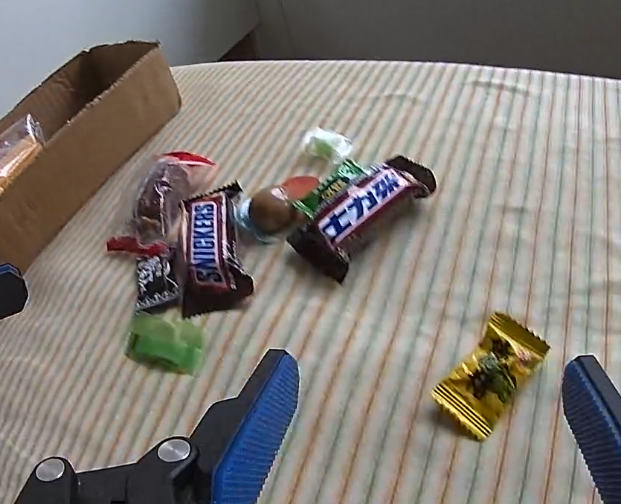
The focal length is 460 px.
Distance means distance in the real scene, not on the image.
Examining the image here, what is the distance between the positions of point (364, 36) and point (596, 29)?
1.274 feet

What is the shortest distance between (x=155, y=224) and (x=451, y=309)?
184mm

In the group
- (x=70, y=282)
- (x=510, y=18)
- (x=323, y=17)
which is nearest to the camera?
(x=70, y=282)

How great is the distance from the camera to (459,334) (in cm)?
18.7

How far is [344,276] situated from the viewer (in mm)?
222

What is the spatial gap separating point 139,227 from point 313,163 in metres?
0.117

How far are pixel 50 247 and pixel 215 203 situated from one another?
6.28 inches

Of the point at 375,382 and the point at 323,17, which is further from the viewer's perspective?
the point at 323,17

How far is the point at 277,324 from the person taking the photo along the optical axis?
21.7 cm

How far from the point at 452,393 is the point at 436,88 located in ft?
0.750

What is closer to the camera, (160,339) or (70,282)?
(160,339)

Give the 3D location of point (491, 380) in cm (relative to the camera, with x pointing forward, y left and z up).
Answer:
(16.1, -6.7, -5.0)

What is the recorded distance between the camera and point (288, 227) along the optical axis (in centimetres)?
25.5

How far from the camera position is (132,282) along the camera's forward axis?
0.859ft

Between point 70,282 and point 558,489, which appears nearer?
point 558,489

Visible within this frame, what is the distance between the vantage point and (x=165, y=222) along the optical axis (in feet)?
0.906

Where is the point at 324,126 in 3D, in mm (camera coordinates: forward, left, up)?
(310, -8, 86)

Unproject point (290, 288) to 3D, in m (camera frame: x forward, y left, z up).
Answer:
(0.230, 0.010, -0.018)

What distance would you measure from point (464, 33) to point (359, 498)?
2.298 feet

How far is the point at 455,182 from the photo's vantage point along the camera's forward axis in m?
0.246

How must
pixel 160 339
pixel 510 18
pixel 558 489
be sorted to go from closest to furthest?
pixel 558 489
pixel 160 339
pixel 510 18

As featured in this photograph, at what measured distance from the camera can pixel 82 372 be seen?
0.752 ft

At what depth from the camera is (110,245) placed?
0.932ft
